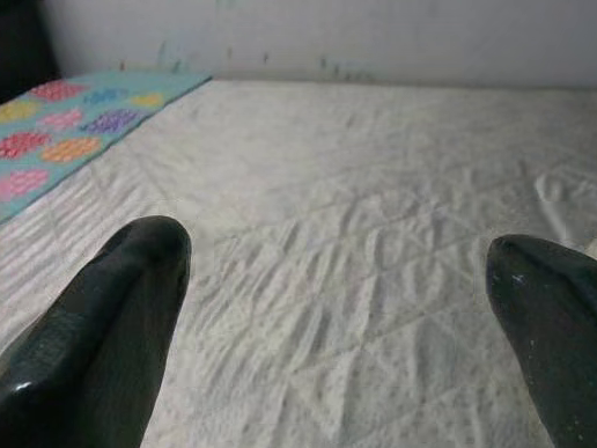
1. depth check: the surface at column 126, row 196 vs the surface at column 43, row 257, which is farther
surface at column 126, row 196
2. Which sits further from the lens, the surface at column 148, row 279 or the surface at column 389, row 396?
surface at column 389, row 396
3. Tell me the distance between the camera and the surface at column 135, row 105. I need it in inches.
50.9
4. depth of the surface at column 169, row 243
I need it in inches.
3.6
